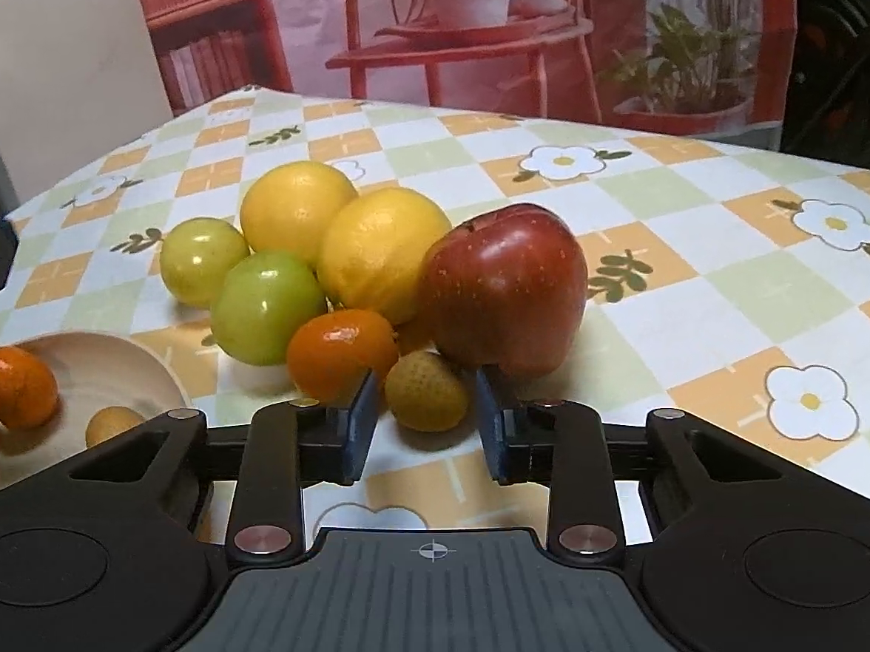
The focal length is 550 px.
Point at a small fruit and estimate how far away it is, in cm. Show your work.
Position in the image: (425, 390)
Edges: (399, 360), (450, 428)
Size in pixels = sqrt((450 - 399)**2 + (428 - 360)**2) = 85 px
Physical size ~ 2.9 cm
Distance from the camera = focal length * physical size / size in pixels = 550 * 2.9 / 85 = 18.8 cm
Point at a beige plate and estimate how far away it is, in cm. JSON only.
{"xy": [100, 370], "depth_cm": 21.0}
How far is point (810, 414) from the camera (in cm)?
15.6
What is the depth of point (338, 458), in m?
0.097
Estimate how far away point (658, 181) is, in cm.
31.4
